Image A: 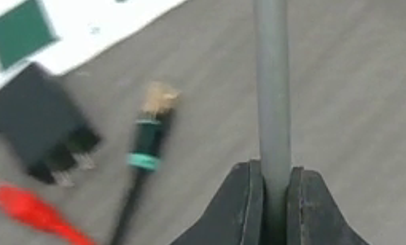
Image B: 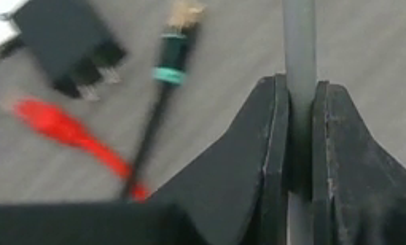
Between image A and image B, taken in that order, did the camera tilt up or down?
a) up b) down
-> b
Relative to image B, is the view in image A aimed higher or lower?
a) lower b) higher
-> b
